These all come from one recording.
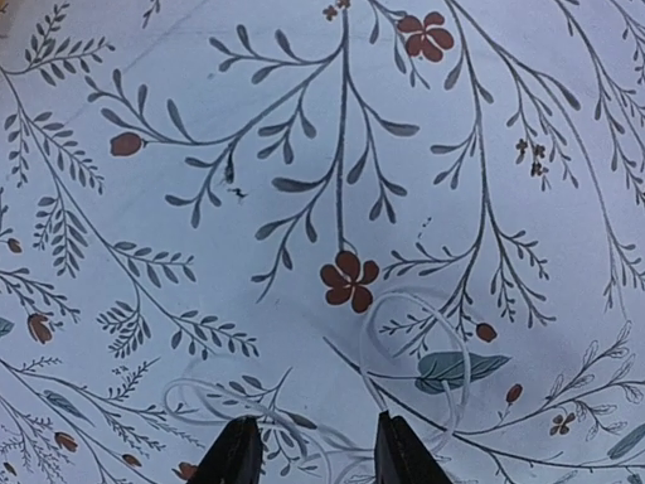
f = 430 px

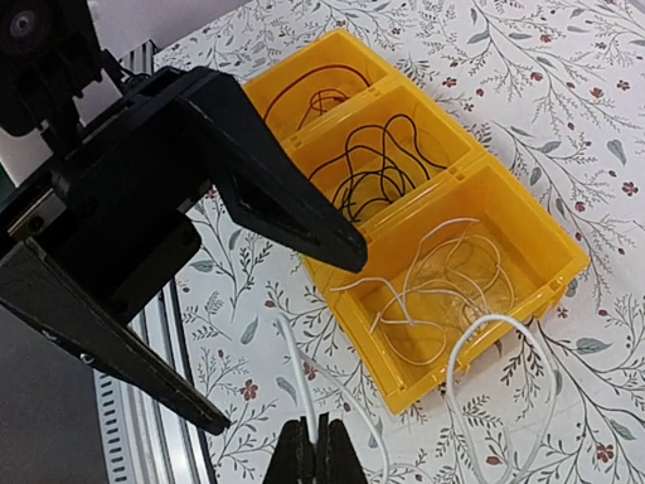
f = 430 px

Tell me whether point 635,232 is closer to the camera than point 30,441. yep
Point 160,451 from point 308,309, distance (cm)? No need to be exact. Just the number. 21
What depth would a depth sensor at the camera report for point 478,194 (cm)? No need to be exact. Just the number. 34
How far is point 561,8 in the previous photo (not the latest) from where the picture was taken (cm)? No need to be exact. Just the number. 11
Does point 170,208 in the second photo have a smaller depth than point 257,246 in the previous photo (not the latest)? nope
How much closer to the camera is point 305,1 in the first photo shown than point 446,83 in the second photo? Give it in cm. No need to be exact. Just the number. 36
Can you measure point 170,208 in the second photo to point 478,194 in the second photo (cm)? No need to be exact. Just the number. 26
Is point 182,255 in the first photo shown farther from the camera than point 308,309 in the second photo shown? nope
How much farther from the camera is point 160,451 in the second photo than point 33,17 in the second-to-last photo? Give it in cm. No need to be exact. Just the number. 27
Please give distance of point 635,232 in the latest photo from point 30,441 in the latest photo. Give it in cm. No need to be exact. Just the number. 72
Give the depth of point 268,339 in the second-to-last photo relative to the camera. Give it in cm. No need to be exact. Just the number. 13
